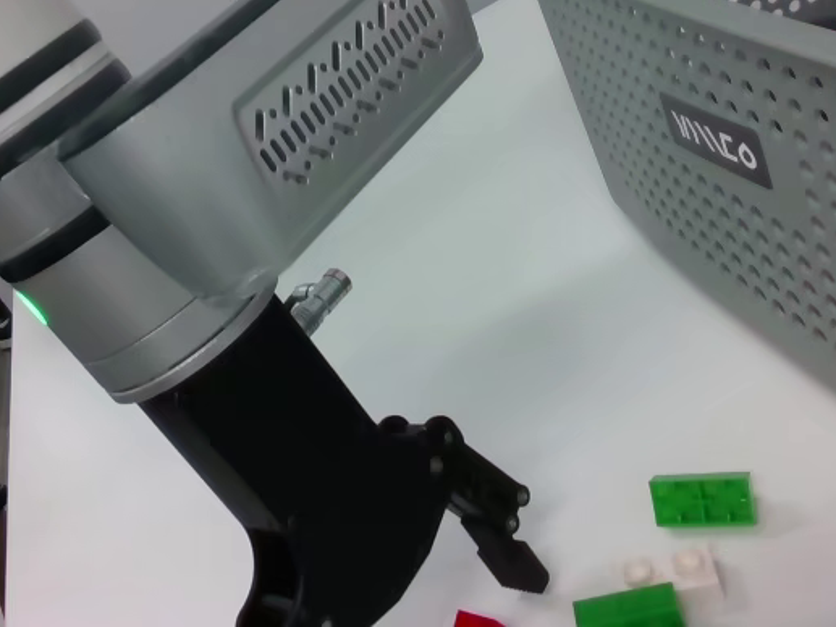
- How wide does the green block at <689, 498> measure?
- 0.6 in
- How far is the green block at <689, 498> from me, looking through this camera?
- 13.2 in
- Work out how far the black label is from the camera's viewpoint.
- 12.6 in
